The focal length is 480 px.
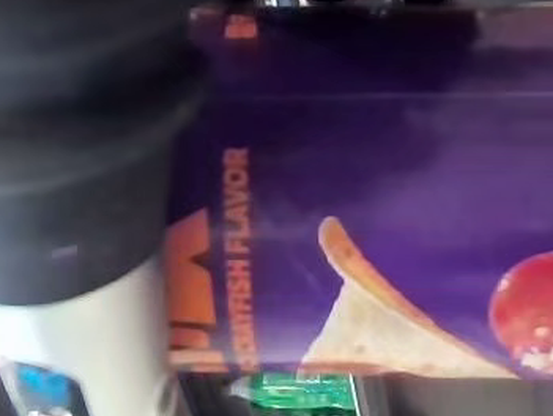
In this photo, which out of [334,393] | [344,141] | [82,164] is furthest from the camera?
[334,393]

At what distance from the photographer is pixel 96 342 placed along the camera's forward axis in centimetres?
6.5

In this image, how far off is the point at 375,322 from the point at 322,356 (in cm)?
1.2

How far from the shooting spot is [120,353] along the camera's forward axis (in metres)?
0.067

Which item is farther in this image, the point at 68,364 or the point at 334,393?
the point at 334,393

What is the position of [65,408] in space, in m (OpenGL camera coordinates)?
(-0.031, -0.029, -0.070)

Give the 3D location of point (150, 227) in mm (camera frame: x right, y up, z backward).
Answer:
(-17, -3, -63)

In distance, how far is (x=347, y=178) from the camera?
72 mm

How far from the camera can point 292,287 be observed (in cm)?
7.7

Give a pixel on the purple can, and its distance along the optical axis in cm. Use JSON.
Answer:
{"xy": [459, 182], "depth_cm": 7.2}

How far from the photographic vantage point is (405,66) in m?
0.075

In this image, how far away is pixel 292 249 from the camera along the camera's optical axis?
0.074 meters

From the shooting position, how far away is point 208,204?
7.2 cm

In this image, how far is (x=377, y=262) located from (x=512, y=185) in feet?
0.073

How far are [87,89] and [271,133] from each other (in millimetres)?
31

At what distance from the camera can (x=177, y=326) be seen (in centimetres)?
8.1

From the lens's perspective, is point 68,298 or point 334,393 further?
point 334,393

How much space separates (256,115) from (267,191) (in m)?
0.012
